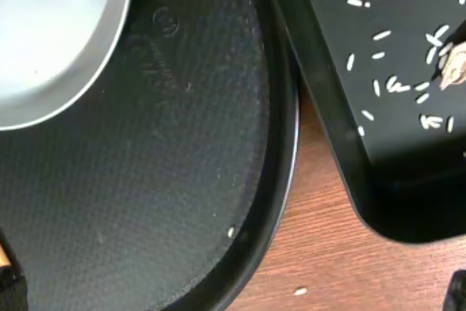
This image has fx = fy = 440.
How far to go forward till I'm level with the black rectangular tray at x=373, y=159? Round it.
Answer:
Something like 5in.
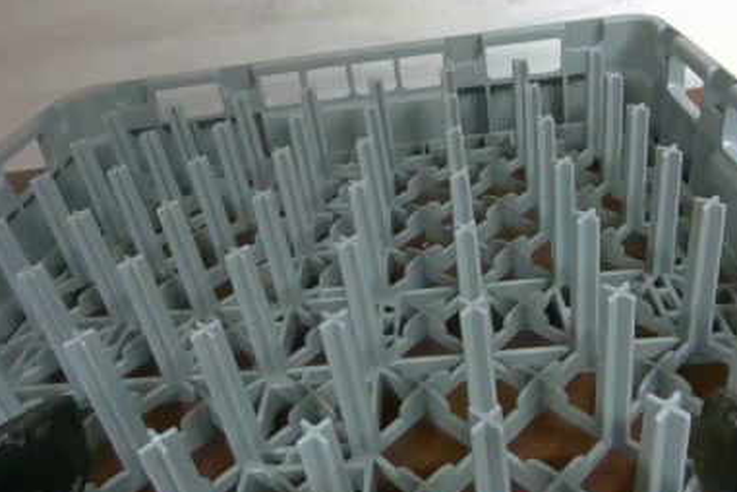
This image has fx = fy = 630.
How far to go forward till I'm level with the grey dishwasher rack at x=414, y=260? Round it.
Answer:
Something like 10in.
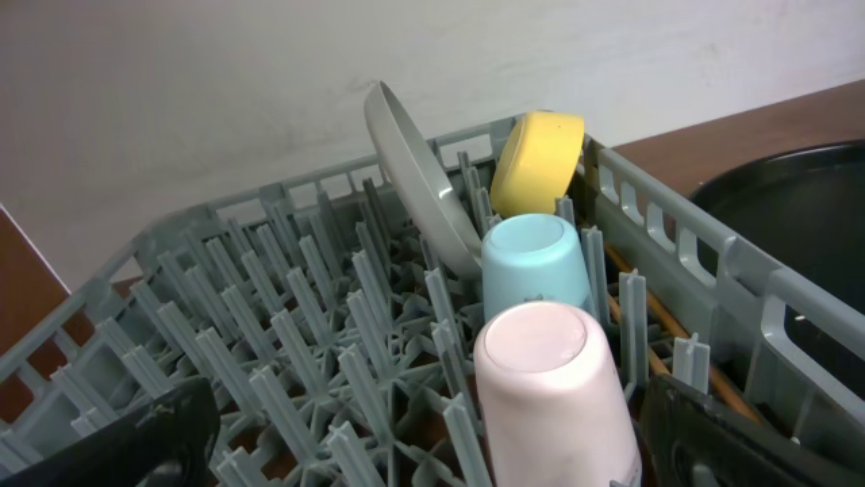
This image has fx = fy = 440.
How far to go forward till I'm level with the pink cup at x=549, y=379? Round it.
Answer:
Something like 2in.
